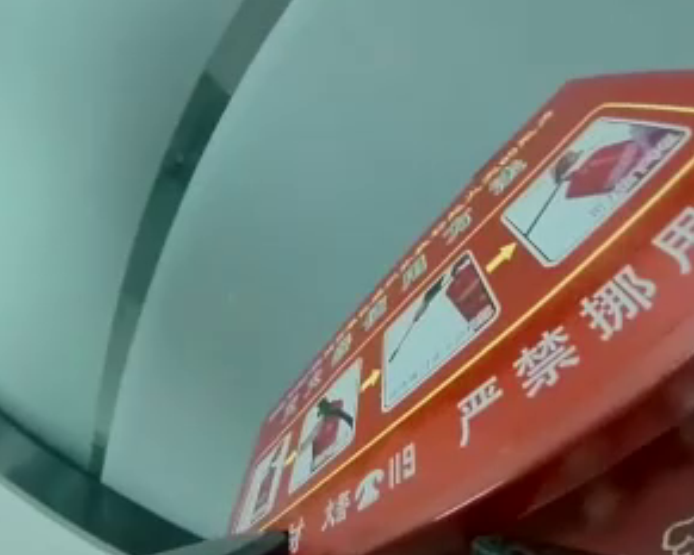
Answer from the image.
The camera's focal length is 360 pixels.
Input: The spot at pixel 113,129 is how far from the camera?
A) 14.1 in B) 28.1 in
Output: A) 14.1 in
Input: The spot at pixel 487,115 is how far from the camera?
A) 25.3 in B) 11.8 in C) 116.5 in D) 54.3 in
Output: B) 11.8 in
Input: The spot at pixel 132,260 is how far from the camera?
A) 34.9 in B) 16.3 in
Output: B) 16.3 in
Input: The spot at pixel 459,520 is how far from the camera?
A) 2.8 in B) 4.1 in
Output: A) 2.8 in
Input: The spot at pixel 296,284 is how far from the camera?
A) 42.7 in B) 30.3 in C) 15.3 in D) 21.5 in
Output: C) 15.3 in
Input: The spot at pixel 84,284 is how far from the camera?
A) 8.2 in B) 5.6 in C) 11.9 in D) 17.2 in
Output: D) 17.2 in
